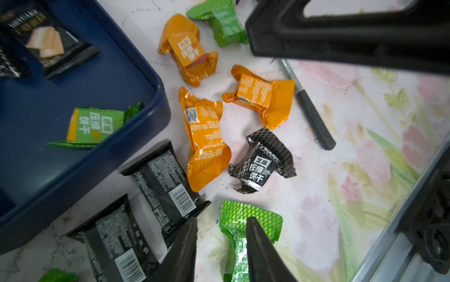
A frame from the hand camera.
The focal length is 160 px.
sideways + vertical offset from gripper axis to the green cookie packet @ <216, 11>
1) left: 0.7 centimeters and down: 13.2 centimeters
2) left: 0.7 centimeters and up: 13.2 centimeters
2) left: 0.7 centimeters and up: 13.2 centimeters

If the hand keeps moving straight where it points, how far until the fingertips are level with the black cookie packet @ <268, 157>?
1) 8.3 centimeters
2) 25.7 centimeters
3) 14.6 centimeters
1) 8.3 centimeters

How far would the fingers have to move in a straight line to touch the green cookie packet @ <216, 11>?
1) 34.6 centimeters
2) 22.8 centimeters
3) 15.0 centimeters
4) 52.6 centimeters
2) 22.8 centimeters

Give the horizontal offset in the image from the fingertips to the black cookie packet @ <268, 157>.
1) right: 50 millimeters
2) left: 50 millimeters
1) right: 50 millimeters

